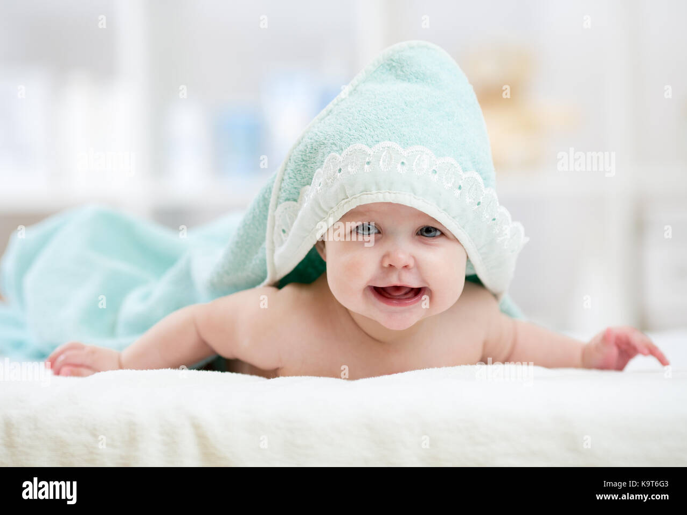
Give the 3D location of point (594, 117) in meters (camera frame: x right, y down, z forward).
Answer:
(0.89, -0.50, 2.34)

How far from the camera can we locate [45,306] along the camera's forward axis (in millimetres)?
1135

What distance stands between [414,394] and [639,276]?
6.10 ft

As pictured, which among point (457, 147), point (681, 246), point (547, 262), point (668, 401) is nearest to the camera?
point (668, 401)

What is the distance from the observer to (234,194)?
7.35ft

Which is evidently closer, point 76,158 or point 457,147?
point 457,147

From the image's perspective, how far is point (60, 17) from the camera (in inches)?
93.8

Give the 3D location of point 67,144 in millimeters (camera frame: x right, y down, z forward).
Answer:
(-912, -372, 2184)

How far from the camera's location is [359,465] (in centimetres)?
59

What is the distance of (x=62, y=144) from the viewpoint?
7.17 feet

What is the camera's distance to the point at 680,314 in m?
2.13

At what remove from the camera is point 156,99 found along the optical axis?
232 cm

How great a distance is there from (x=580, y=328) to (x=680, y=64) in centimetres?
100

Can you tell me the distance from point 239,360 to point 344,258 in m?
0.30

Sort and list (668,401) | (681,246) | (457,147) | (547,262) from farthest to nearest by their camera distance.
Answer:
(547,262), (681,246), (457,147), (668,401)

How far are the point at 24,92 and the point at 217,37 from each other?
715 mm

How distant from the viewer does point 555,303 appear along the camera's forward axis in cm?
247

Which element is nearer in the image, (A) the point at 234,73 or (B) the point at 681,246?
(B) the point at 681,246

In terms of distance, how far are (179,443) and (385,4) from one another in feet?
6.49

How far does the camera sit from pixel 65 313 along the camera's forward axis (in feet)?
3.62

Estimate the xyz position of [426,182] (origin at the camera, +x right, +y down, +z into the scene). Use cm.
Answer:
(9, -8, 70)

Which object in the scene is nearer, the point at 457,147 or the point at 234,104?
the point at 457,147

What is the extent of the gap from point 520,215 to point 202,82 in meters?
1.29
